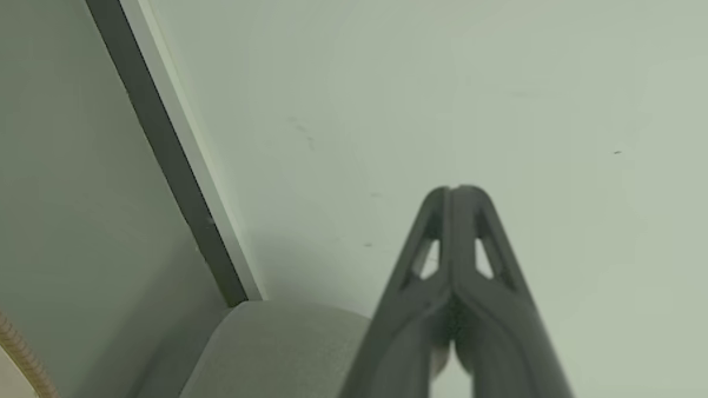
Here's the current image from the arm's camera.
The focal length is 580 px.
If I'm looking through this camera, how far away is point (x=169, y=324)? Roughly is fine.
0.85 metres.
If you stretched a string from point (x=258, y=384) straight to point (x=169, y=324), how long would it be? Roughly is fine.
0.20 metres.
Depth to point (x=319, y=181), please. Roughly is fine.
0.75 metres.
